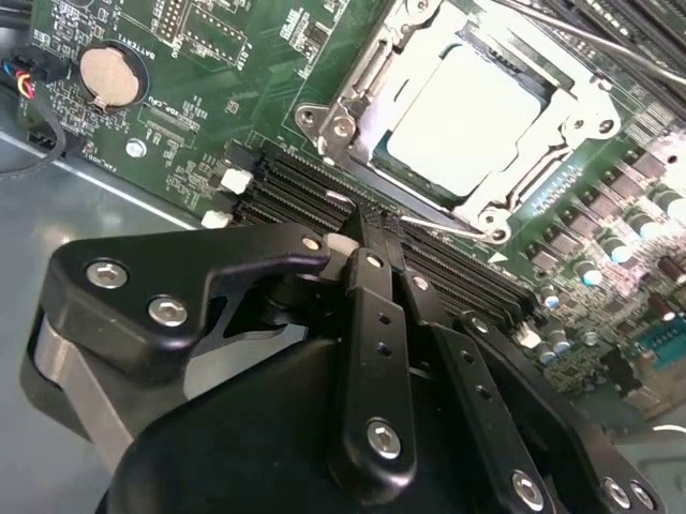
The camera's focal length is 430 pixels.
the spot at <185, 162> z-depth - 16.9 cm
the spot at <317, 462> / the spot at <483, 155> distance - 12.7 cm
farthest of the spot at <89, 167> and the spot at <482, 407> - The spot at <89, 167>
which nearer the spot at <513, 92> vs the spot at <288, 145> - The spot at <513, 92>
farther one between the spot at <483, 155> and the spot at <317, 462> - The spot at <483, 155>
